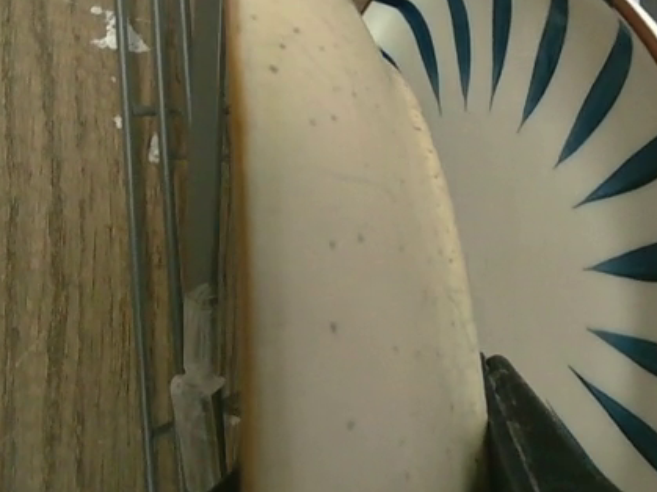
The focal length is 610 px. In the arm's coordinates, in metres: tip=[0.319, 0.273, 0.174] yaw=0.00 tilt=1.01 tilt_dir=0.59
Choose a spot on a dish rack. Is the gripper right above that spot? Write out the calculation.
Dish rack: pixel (173, 93)
Going straight down, the gripper lands at: (17, 294)
Gap right in the image ≈ 0.049 m
Gap up in the image ≈ 0.071 m
Image right, in the arm's axes = (cos(yaw), sin(yaw)) = (cos(0.00), sin(0.00)) = (1.000, 0.000)
Image up, in the arm's axes = (-sin(yaw), cos(yaw)) = (0.000, 1.000)
Move = gap right * image right + gap up * image up = 0.049 * (1.000, 0.000) + 0.071 * (0.000, 1.000) = (0.049, 0.071) m
Goal = tip + move = (0.319, 0.273) + (0.049, 0.071) = (0.368, 0.344) m
Distance to move = sqrt(0.049^2 + 0.071^2) = 0.086 m
Lined up (within 0.02 m)? 0.086 >= 0.02, so no
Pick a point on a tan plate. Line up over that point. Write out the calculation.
Tan plate: pixel (364, 394)
Going straight down, the gripper lands at: (17, 294)
Gap right in the image ≈ -0.032 m, after correcting for the viewing angle (in raw pixels, the point is right of the landing spot)
Gap up in the image ≈ 0.011 m, after correcting for the viewing angle (in raw pixels, the point is below the landing spot)
Image right, in the arm's axes = (cos(yaw), sin(yaw)) = (cos(0.00), sin(0.00)) = (1.000, 0.000)
Image up, in the arm's axes = (-sin(yaw), cos(yaw)) = (0.000, 1.000)
Move = gap right * image right + gap up * image up = -0.032 * (1.000, 0.000) + 0.011 * (0.000, 1.000) = (-0.032, 0.011) m
Goal = tip + move = (0.319, 0.273) + (-0.032, 0.011) = (0.287, 0.284) m
Distance to move = sqrt((-0.032)^2 + 0.011^2) = 0.034 m
Lined up to begin with (within 0.02 m)? 0.034 >= 0.02, so no
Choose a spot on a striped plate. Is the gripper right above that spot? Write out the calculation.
Striped plate: pixel (607, 237)
Going straight down, the gripper lands at: (17, 294)
Gap right in the image ≈ 0.066 m
Gap up in the image ≈ 0.022 m
Image right, in the arm's axes = (cos(yaw), sin(yaw)) = (cos(0.00), sin(0.00)) = (1.000, 0.000)
Image up, in the arm's axes = (-sin(yaw), cos(yaw)) = (0.000, 1.000)
Move = gap right * image right + gap up * image up = 0.066 * (1.000, 0.000) + 0.022 * (0.000, 1.000) = (0.066, 0.022) m
Goal = tip + move = (0.319, 0.273) + (0.066, 0.022) = (0.385, 0.295) m
Distance to move = sqrt(0.066^2 + 0.022^2) = 0.070 m
Lined up (within 0.02 m)? 0.070 >= 0.02, so no
